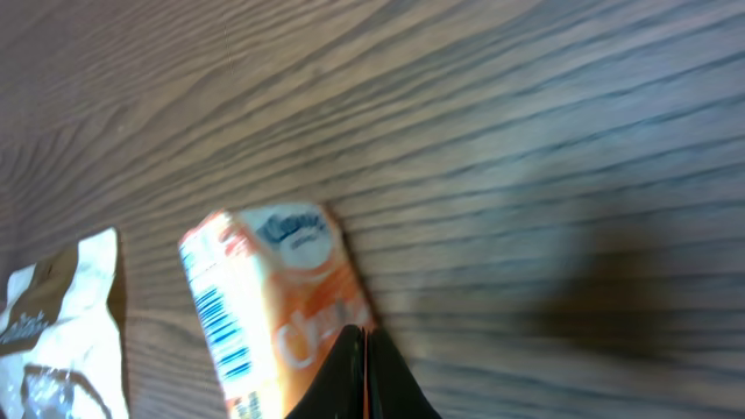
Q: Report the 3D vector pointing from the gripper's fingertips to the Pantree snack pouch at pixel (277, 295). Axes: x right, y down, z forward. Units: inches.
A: (-0.9, -0.5, 0.2)
